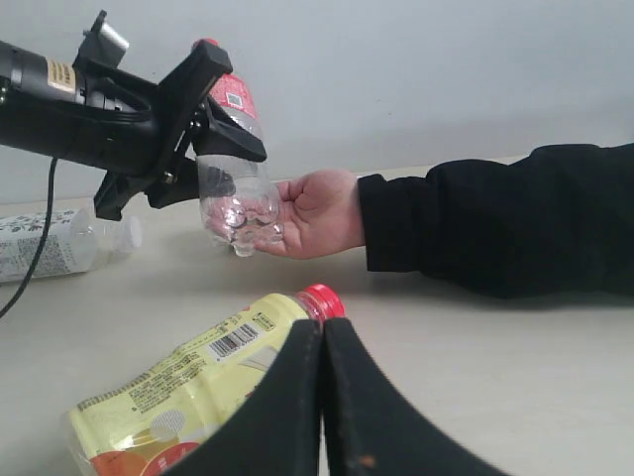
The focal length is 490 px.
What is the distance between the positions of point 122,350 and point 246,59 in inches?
15.25

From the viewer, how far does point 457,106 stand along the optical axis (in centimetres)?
65.4

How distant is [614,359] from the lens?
36.0 centimetres

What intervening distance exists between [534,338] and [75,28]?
62.2cm

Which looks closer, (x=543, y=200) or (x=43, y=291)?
(x=543, y=200)

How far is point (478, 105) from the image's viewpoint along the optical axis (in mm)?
653

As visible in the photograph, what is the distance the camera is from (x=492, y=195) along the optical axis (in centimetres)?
37.2

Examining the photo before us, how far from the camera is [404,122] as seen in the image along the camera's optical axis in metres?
0.67

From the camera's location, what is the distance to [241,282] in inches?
19.51

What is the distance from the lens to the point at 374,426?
7.2 cm

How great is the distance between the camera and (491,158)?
2.274 feet

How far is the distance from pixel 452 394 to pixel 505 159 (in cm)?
43.5

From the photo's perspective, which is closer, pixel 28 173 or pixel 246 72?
pixel 246 72

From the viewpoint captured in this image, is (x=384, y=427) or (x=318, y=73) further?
(x=318, y=73)

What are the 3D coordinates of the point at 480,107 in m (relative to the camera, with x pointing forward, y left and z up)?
(0.654, -0.220, 0.149)

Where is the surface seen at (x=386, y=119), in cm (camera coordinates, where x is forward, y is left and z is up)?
(66.7, -9.7, 13.6)

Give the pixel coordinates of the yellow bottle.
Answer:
(188, 382)

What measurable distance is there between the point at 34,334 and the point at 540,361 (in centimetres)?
43.6
